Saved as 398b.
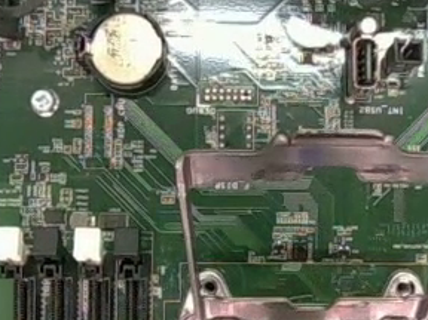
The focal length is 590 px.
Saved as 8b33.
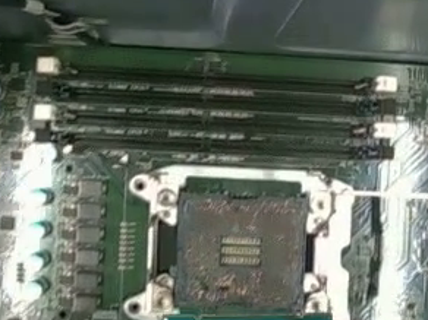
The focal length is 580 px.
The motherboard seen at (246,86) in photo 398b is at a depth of 0.174 meters.
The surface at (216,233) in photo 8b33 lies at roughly 0.264 meters from the camera.
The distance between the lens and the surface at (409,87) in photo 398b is 0.171 meters.
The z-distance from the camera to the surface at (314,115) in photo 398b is 0.172 meters.
